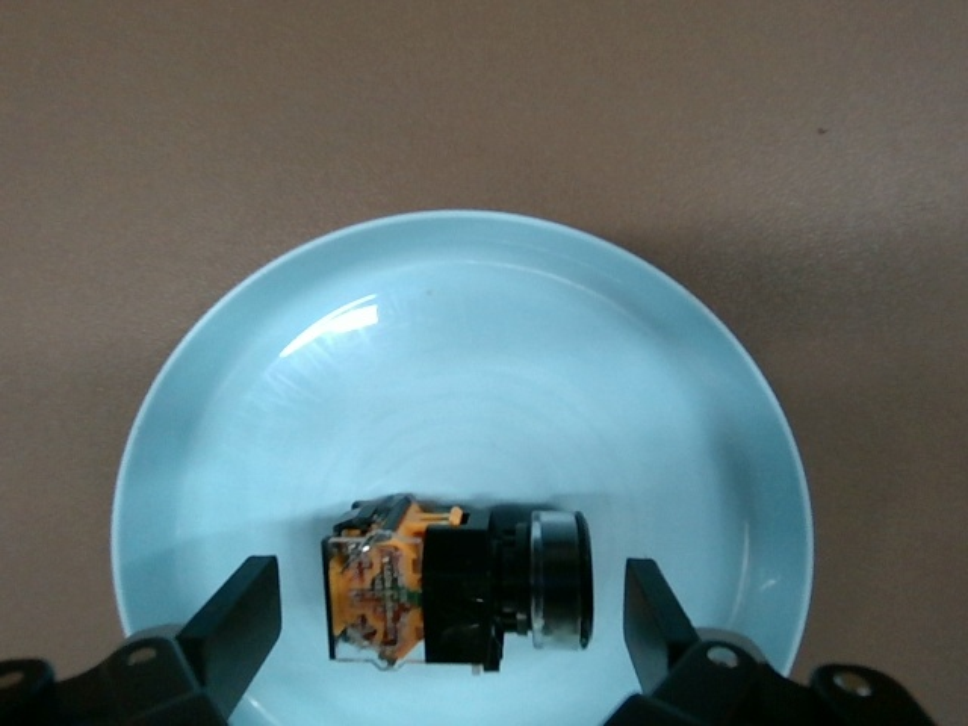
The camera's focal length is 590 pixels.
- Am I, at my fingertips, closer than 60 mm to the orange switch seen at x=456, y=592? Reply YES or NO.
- YES
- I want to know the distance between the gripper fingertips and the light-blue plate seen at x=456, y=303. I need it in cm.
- My estimate: 8.0 cm.
